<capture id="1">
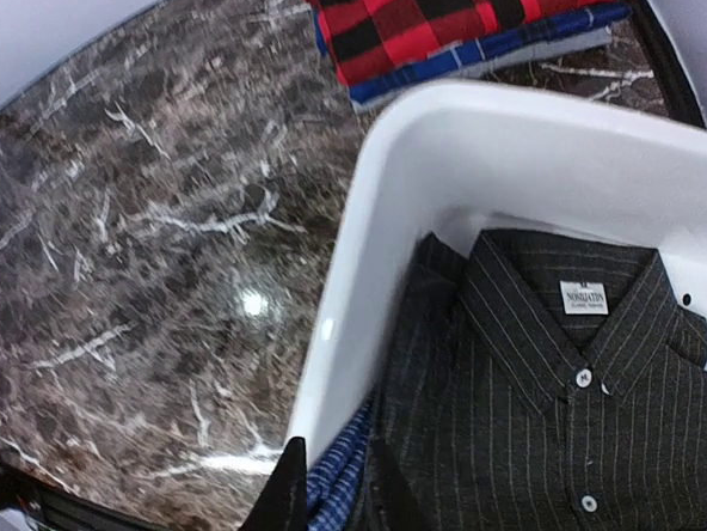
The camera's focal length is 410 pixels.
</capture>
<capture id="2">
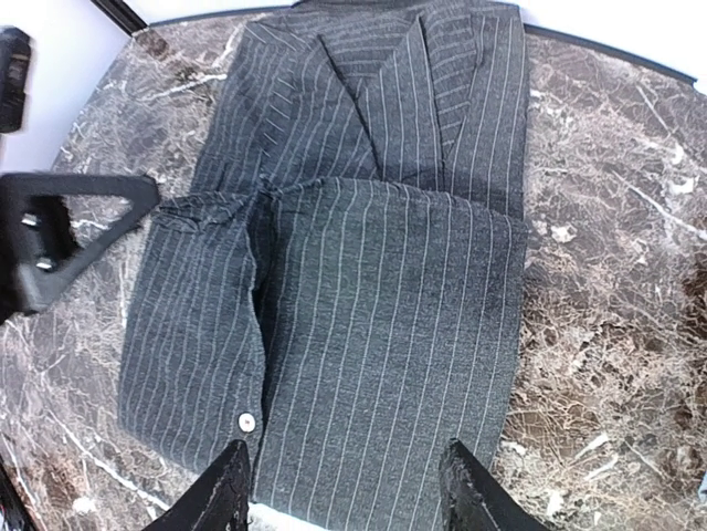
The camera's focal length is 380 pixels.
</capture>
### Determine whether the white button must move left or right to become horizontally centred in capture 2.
Right.

